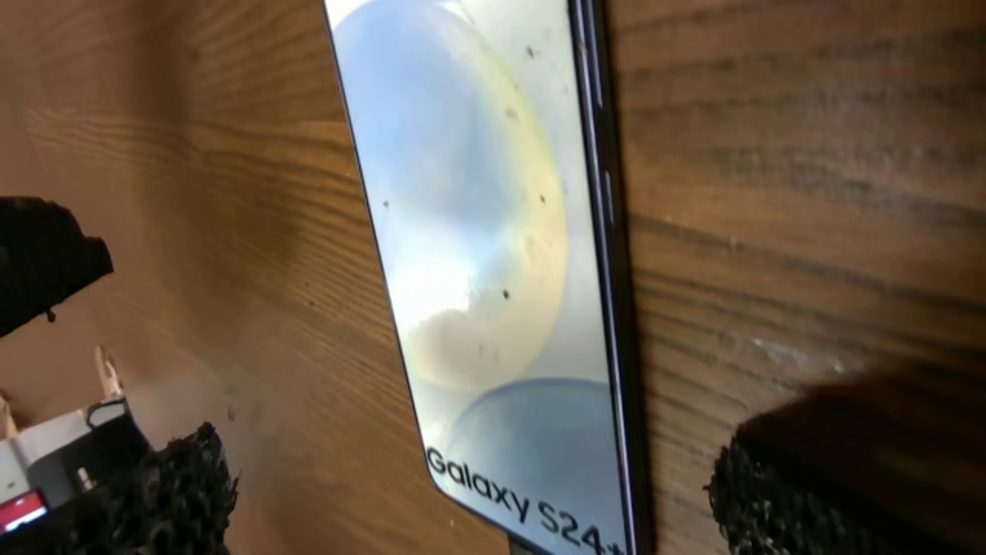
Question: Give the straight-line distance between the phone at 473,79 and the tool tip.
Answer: 0.074 meters

